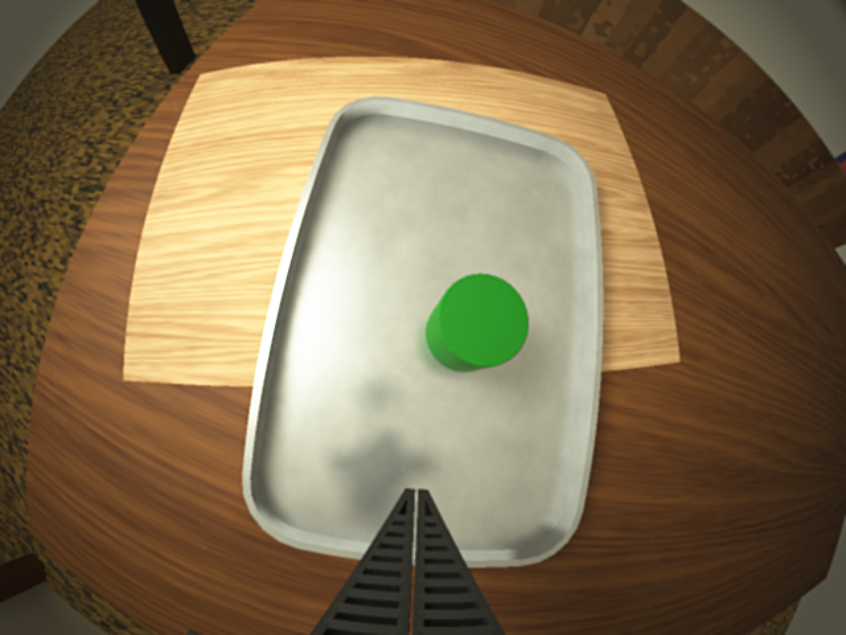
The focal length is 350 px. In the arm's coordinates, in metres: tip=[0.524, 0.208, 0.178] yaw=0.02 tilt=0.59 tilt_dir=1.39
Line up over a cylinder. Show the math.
Cylinder: pixel (477, 324)
Spot straight below the gripper: (399, 454)
Offset right in the picture ~ 0.032 m
Offset up in the picture ~ 0.070 m
Picture right, in the arm's axes = (cos(yaw), sin(yaw)) = (cos(0.02), sin(0.02)) = (1.000, 0.020)
Picture up, in the arm's axes = (-sin(yaw), cos(yaw)) = (-0.020, 1.000)
Move = offset right * picture right + offset up * picture up = 0.032 * (1.000, 0.020) + 0.070 * (-0.020, 1.000) = (0.031, 0.071) m
New position = tip + move = (0.524, 0.208) + (0.031, 0.071) = (0.555, 0.279) m
Length of the move = sqrt(0.031**2 + 0.071**2) = 0.077 m
Already lined up (within 0.02 m)? 0.077 >= 0.02, so no
